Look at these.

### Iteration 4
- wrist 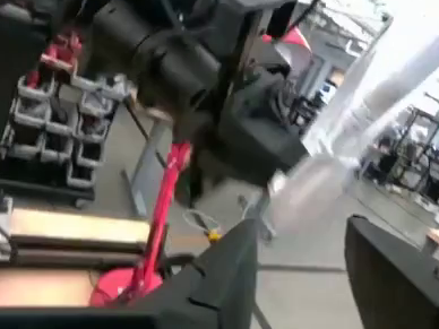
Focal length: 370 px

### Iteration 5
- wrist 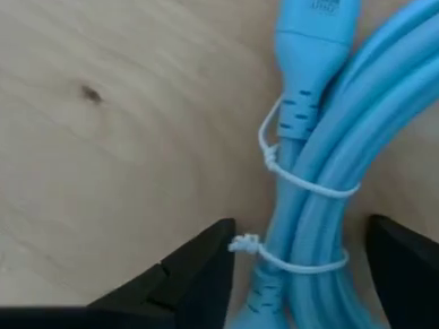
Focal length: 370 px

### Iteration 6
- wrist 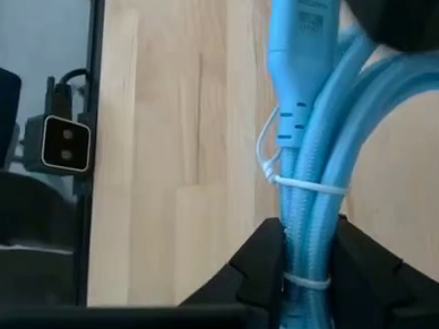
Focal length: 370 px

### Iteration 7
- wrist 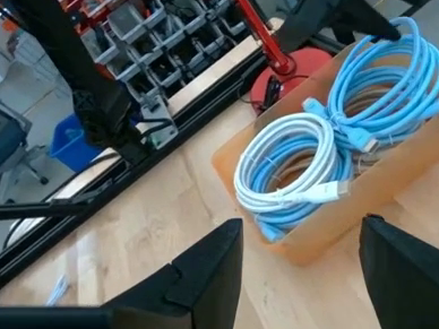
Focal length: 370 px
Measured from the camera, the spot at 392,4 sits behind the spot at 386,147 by one hundred seventy-six centimetres.
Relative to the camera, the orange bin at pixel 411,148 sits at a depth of thirty-four centimetres.
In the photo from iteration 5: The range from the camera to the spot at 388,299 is nine centimetres.
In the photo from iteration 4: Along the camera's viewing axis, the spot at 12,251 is sixty-eight centimetres out.
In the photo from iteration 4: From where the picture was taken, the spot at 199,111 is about twenty-four centimetres away.
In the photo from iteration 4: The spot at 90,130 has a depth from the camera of two hundred forty centimetres.
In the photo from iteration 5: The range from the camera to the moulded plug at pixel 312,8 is eight centimetres.
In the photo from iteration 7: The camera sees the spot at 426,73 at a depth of thirty-four centimetres.
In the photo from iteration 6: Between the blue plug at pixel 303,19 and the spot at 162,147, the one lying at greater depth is the spot at 162,147.
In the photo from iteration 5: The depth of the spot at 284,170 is nine centimetres.
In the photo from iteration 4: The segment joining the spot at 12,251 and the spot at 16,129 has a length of one hundred seventy-four centimetres.
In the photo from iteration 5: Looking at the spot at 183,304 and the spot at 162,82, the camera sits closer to the spot at 183,304.
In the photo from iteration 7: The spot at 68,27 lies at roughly fifty-two centimetres from the camera.
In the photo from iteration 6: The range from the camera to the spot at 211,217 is twenty-six centimetres.
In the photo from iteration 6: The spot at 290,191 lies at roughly nine centimetres from the camera.
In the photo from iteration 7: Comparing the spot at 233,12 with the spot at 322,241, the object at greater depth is the spot at 233,12.
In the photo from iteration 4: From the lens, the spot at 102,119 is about two hundred forty-two centimetres away.
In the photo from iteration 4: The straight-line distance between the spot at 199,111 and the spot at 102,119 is two hundred thirty-one centimetres.
